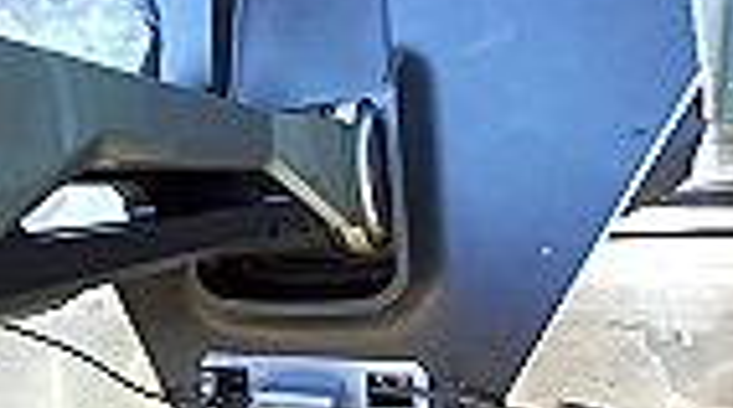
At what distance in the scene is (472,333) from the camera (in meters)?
0.368

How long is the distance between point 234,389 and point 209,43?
34.5 centimetres

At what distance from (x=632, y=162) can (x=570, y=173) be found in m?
0.041

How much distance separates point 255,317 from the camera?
432 mm

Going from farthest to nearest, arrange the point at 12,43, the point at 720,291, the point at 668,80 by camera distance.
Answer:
the point at 720,291 > the point at 668,80 > the point at 12,43

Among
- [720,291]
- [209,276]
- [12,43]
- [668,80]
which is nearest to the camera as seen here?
[12,43]

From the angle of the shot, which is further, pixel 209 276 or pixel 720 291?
pixel 720 291

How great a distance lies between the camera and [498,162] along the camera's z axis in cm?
37.0

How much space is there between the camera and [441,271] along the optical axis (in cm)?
37.4

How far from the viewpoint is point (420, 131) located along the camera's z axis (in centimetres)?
38.6

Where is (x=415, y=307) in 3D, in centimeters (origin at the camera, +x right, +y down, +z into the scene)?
(3.9, 8.4, 37.8)

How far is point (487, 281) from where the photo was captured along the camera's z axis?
366 mm

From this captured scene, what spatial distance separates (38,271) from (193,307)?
0.336 meters

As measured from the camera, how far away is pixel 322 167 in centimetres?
29.0

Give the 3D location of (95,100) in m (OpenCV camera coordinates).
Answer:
(-0.089, -0.034, 0.149)

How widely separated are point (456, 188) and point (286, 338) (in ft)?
0.665

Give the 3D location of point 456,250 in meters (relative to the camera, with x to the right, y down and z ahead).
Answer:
(0.071, 0.037, 0.373)

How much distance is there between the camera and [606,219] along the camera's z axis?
34.8cm

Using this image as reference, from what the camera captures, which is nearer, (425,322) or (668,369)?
(425,322)

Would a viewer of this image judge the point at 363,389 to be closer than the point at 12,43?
No

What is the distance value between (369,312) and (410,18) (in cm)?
25.3

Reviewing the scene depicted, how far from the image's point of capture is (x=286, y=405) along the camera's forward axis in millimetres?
390

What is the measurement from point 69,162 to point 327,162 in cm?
17.2
